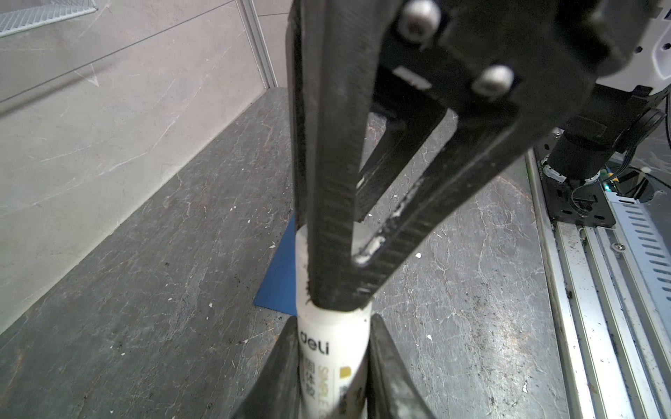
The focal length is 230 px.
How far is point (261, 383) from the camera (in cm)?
6.6
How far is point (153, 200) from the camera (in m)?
0.499
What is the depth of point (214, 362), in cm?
28.3
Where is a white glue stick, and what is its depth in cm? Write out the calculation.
Pixel: (334, 333)
Opposite edges: (297, 322), (369, 321)
Span in the image = sqrt((369 - 297)^2 + (322 - 321)^2) = 72 px
Physical span ≈ 2.4 cm
Distance = focal length * physical span / span in the image = 230 * 2.4 / 72 = 7.7 cm
